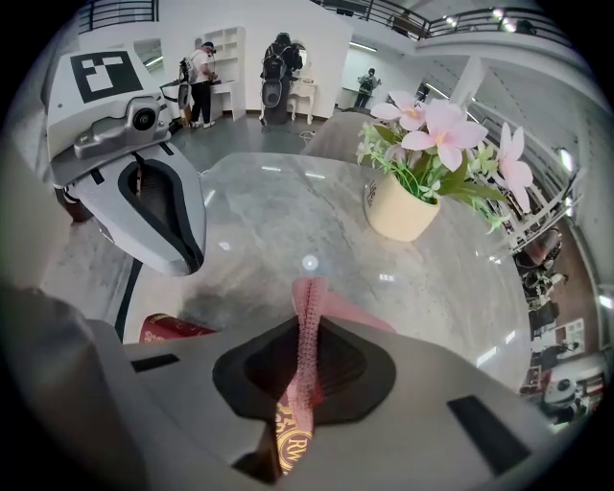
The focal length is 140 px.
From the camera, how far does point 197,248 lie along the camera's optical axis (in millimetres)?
84

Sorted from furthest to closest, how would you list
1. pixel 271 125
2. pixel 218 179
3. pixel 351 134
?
pixel 271 125 → pixel 351 134 → pixel 218 179

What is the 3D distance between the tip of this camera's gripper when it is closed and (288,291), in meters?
0.051

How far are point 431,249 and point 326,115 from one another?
3358 mm

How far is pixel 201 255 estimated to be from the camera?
0.086 meters

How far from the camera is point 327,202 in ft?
0.752

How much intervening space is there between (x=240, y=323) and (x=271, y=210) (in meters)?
0.153

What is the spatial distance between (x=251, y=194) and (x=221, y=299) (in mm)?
162

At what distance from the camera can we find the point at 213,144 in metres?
1.628

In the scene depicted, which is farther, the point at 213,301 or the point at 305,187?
the point at 305,187

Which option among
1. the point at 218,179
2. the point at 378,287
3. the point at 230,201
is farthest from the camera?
the point at 218,179

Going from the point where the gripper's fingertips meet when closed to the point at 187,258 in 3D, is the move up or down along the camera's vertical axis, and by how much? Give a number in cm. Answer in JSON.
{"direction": "up", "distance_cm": 4.4}

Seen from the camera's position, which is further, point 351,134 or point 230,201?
point 351,134

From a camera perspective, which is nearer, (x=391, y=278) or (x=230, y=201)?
(x=391, y=278)

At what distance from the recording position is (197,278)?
0.143 metres

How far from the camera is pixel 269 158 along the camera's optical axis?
0.274 meters

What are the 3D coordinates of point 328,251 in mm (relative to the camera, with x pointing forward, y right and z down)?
(185, 24, 10)

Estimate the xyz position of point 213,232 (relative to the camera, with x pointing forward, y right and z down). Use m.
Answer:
(0.175, -0.131, -0.016)

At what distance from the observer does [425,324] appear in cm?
15.1

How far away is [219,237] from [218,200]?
0.071 m

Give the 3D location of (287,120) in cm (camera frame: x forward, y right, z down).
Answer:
(225.6, -43.6, -237.5)

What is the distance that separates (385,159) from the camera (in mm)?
145

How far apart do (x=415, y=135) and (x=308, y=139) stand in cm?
239.5

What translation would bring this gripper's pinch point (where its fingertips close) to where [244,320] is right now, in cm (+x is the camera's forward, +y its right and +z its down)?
(2.5, -6.1, 2.6)

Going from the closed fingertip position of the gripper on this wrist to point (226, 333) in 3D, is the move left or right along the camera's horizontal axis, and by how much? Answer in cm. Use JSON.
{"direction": "left", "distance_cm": 3.7}

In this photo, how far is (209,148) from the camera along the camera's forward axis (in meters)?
1.572

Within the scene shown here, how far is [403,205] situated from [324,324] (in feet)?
0.568
